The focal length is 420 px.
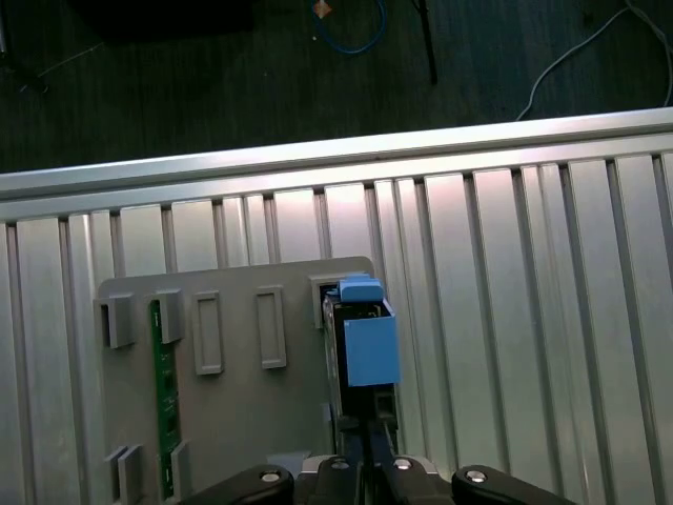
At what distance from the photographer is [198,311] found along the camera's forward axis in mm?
299

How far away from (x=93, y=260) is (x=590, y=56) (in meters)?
1.402

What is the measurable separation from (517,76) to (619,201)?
39.56 inches

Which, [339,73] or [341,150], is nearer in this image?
[341,150]

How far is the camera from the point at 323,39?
1.155m

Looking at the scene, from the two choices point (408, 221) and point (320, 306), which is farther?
point (408, 221)

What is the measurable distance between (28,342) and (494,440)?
0.362 meters

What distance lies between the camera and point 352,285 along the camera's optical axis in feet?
0.515

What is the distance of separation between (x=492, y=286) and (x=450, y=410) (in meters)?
0.102

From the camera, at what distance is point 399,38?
1.166 meters

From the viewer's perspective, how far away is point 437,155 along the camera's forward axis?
333 mm

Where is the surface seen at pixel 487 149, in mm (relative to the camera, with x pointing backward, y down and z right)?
(-336, -87, 122)

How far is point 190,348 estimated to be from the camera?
1.007 feet

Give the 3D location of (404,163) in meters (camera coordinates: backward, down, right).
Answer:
(-0.329, -0.074, 0.053)

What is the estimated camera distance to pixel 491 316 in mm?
326

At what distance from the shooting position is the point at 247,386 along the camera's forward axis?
1.005 feet

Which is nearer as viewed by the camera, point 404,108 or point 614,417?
point 614,417
